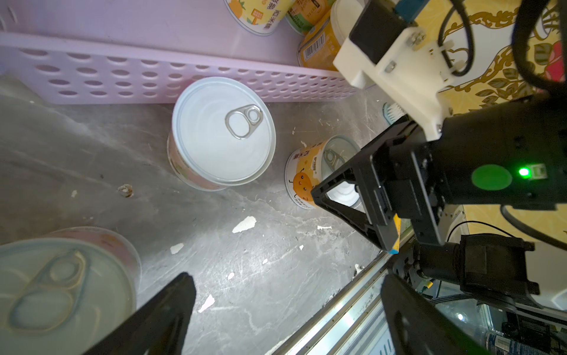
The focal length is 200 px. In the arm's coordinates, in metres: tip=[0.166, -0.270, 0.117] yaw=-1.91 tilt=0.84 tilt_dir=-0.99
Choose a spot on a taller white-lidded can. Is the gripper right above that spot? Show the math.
Taller white-lidded can: pixel (221, 147)
Going straight down, the gripper lands at: (217, 246)
Offset right in the image ≈ -0.018 m, after correcting for the viewing angle (in raw pixels, the point is right of the landing spot)
Offset up in the image ≈ 0.074 m
Image right, in the arm's axes = (cos(yaw), sin(yaw)) = (cos(-1.91), sin(-1.91)) = (-0.333, -0.943)
Image up, in the arm's axes = (-sin(yaw), cos(yaw)) = (0.943, -0.333)
Move = offset right × image right + offset up × image up = -0.018 × (-0.333, -0.943) + 0.074 × (0.943, -0.333) = (0.076, -0.008) m
Goal = tip + move = (0.166, -0.270) + (0.076, -0.008) = (0.242, -0.278) m
Distance to move = √(0.076² + (-0.008)²) = 0.076 m
Lined up (within 0.02 m)? 0.076 ≥ 0.02, so no
